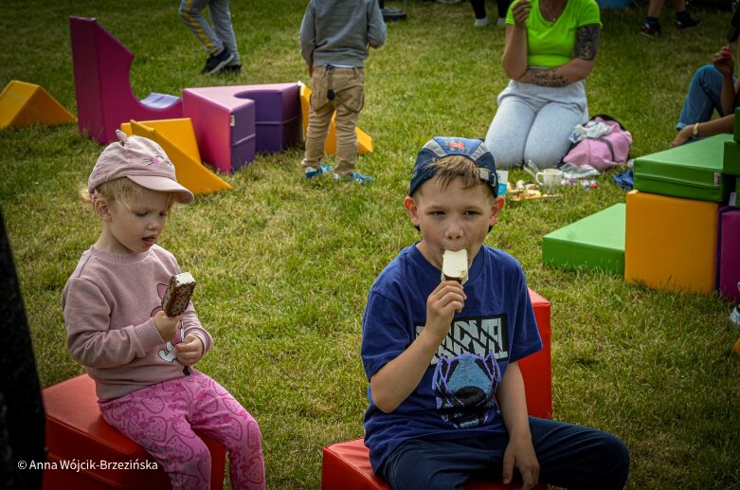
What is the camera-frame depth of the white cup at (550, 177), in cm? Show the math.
Opposite edges: (534, 178), (563, 178)
True size across the view ≈ 19.4 cm
Apparent size = 563 - 534 = 29 px
Focal length ≈ 880 px
Depth = focal length * true size / apparent size = 880 * 19.4 / 29 = 588.7 cm
